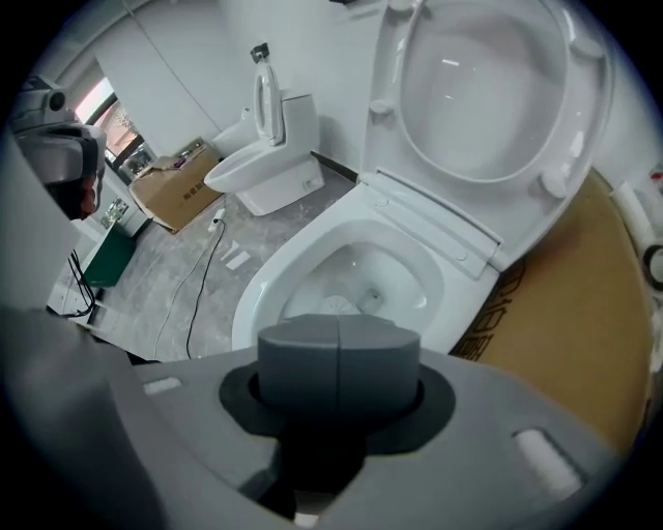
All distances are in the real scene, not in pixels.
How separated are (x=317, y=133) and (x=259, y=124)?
38.1cm

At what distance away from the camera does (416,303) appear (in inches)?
13.79

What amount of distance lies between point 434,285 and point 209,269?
121.3 centimetres

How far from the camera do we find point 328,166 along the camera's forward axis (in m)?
1.197

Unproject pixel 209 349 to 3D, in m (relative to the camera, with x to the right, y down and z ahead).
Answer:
(-0.673, 0.480, 0.652)

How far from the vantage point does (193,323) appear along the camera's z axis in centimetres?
73.5

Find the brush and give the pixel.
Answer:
(337, 307)

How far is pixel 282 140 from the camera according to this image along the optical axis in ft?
2.358

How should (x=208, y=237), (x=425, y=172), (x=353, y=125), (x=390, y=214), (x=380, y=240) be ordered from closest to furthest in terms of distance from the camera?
(x=425, y=172) < (x=390, y=214) < (x=380, y=240) < (x=353, y=125) < (x=208, y=237)

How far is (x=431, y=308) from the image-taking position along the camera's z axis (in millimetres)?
255

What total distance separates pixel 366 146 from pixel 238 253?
950mm

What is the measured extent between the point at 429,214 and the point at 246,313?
400 millimetres

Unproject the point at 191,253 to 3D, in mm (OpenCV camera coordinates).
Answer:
(-1177, -66, 1028)

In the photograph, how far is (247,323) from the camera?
0.254 metres

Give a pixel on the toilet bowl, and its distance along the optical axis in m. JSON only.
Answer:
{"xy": [254, 312], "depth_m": 0.265}

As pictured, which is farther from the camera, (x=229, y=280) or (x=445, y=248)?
(x=229, y=280)

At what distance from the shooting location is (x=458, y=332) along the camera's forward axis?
0.194m

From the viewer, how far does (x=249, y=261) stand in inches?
34.47

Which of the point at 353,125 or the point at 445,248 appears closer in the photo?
the point at 445,248
